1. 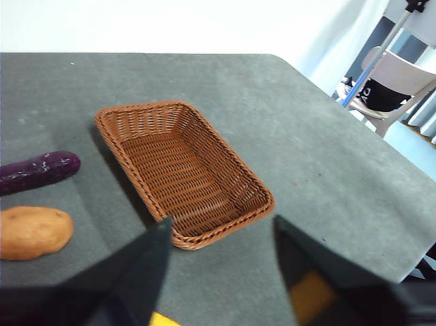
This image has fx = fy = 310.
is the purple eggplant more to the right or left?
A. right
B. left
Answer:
B.
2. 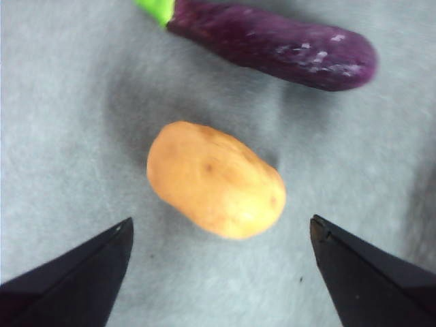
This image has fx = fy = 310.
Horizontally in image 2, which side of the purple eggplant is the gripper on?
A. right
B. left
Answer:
B.
